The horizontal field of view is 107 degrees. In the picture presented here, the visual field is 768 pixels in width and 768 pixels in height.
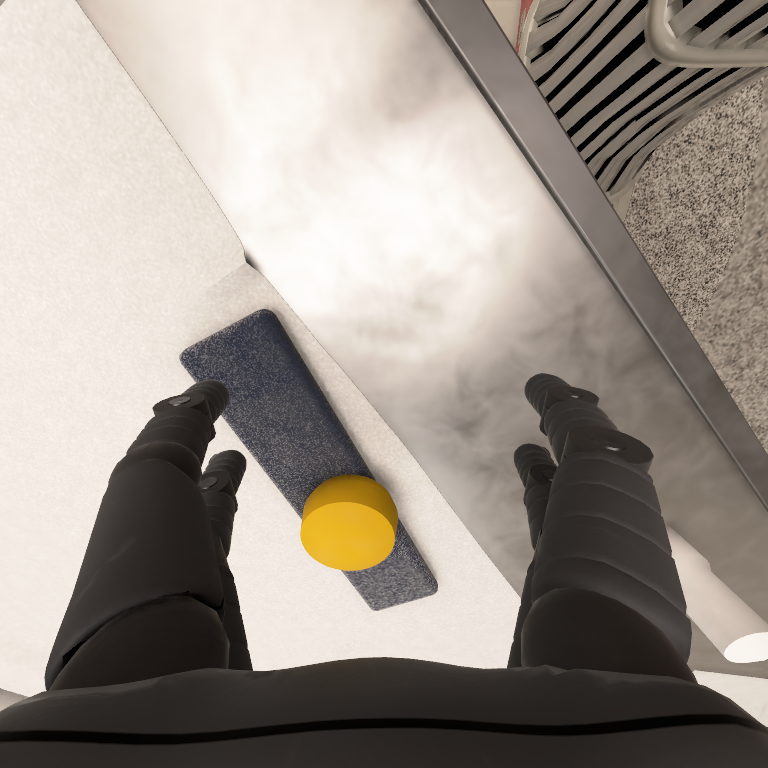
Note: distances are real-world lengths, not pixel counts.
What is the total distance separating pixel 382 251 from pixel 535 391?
0.221m

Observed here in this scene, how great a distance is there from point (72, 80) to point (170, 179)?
9.3 centimetres

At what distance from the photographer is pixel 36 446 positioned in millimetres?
371

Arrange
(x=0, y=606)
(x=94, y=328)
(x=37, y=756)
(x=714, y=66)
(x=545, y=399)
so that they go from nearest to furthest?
1. (x=37, y=756)
2. (x=545, y=399)
3. (x=94, y=328)
4. (x=714, y=66)
5. (x=0, y=606)

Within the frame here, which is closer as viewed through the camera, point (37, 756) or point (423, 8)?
point (37, 756)

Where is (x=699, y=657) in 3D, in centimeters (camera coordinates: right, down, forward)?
(59.3, 51.4, 53.0)

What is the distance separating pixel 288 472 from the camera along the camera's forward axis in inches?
13.77

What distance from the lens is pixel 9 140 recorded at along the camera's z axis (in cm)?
25.0

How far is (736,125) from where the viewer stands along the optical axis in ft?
2.783

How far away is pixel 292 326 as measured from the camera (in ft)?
1.009

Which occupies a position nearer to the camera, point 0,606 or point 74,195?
point 74,195

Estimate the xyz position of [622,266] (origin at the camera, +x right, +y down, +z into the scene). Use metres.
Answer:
(0.233, -0.115, 0.275)

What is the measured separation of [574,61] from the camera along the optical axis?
493 millimetres

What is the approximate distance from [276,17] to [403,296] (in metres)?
0.233

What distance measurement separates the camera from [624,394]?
1.095 ft

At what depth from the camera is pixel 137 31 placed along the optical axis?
22.4 centimetres

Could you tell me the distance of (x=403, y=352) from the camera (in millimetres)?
318

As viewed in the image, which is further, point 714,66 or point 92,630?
point 714,66

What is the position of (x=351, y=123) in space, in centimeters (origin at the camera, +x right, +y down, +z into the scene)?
(-2.8, -22.5, 24.3)

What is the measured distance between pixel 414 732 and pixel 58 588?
2.567 ft

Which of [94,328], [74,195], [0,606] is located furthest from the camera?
[0,606]

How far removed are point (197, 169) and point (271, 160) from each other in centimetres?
6.9

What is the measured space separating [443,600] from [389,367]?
16.63 inches
